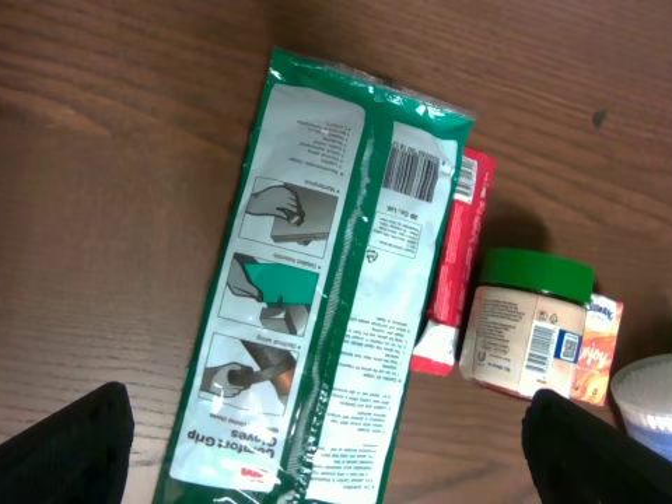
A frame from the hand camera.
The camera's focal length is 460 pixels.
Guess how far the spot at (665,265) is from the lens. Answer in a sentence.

The z-distance from the camera to the spot at (665,265) is 36.1 cm.

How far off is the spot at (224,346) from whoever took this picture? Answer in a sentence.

Judging by eye, the spot at (224,346) is 25.8 cm from the camera.

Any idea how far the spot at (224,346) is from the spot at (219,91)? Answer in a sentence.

From the spot at (224,346) to the spot at (219,91) it is 15.3 cm.

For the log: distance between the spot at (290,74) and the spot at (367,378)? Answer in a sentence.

The 3D distance between the spot at (290,74) and the spot at (367,378) comes to 19.2 cm.

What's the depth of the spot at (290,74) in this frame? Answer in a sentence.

Judging by eye, the spot at (290,74) is 27.8 cm from the camera.

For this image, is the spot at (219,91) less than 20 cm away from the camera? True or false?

False.

